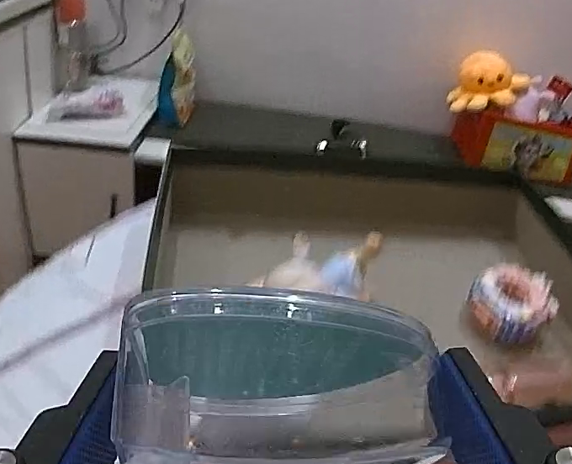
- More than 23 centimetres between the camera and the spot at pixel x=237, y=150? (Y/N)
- Y
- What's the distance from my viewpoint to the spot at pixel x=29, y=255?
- ~123.1 centimetres
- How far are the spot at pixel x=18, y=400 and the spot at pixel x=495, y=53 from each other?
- ~139.8 centimetres
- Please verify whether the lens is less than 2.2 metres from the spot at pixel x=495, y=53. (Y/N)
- Y
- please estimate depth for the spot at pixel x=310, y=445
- ~7.7 centimetres
